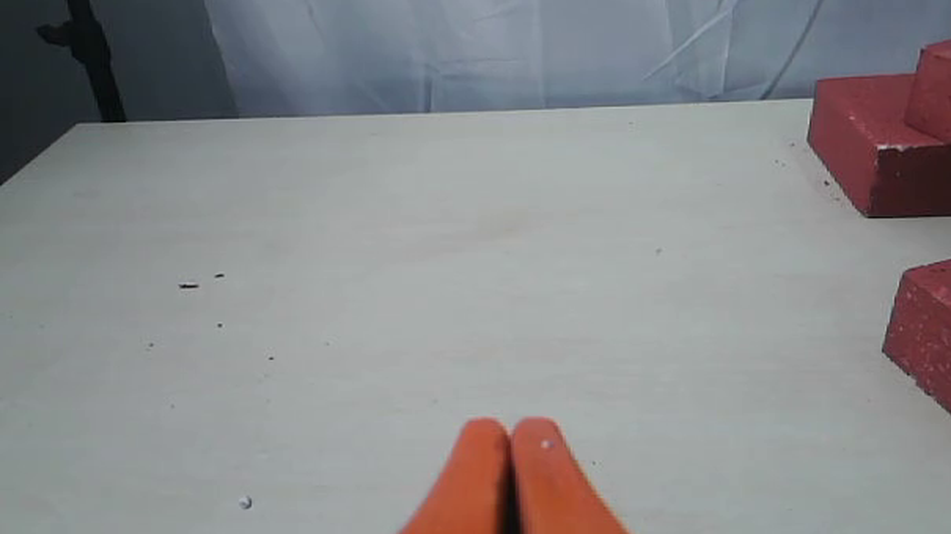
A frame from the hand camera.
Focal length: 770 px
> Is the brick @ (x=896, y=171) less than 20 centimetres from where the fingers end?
no
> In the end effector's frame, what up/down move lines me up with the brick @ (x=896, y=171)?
down 3.6 centimetres
